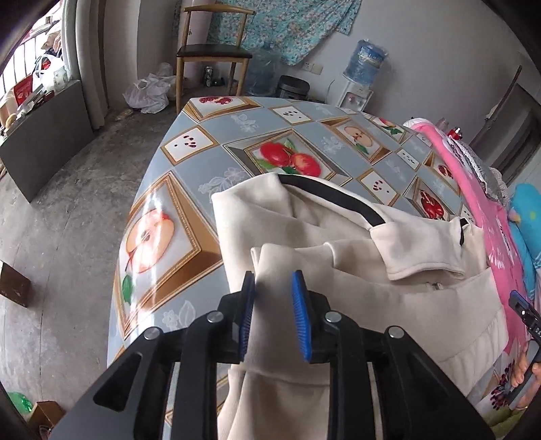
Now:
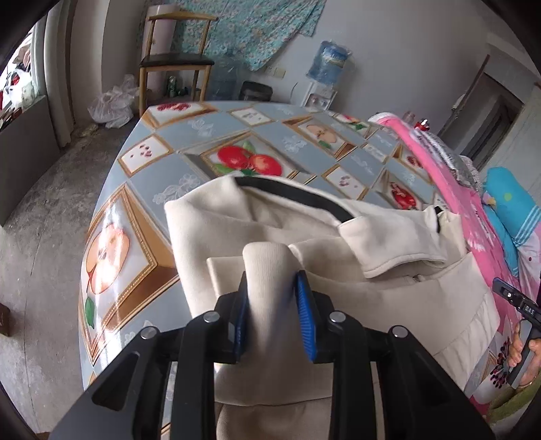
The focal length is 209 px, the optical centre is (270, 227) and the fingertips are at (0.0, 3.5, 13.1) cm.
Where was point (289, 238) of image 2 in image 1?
[325, 236]
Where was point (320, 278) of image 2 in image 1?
[350, 276]
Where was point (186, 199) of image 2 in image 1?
[232, 192]
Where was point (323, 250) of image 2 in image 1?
[353, 250]
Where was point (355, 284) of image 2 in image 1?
[380, 285]
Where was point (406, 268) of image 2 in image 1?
[427, 275]
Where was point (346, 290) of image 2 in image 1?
[371, 290]
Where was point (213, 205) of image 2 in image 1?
[257, 199]
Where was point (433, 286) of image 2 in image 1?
[450, 296]
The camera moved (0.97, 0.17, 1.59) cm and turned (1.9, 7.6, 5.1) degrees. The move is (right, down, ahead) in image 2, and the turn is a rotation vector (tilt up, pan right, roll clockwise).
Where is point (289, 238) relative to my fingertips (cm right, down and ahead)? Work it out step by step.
Match in image 1: (325, 236)
Lens distortion: small
Corrected for the turn = (325, 236) rotated by (-1.9, -7.6, -5.1) degrees = (297, 239)
Parallax in x = 297 - 289 = 8 px, too small to triangulate
Estimated depth: about 18.1 cm
Right of the camera = (x - centre x) * depth / focal length = (289 - 270) * 18.1 / 209 = 1.6 cm
Down from the camera = (y - centre y) * depth / focal length = (238 - 227) * 18.1 / 209 = 1.0 cm
From the fingertips = (right, down, depth) - fingertips = (1.6, 1.0, 18.1) - (0.0, 3.5, 13.1) = (1.6, -2.5, 5.0) cm
Between the fingers? no
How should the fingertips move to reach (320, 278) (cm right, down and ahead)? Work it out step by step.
Match in image 1: (350, 276)
Lens distortion: small
Corrected for the turn = (350, 276) rotated by (-1.9, -7.6, -5.1) degrees = (324, 275)
Parallax in x = 324 - 320 = 4 px, too small to triangulate
Estimated depth: about 14.4 cm
Right of the camera: about 3.6 cm
Down from the camera: about 3.7 cm
From the fingertips = (right, down, depth) - fingertips = (3.6, 3.7, 14.4) - (0.0, 3.5, 13.1) = (3.6, 0.2, 1.3) cm
Between the fingers? maybe
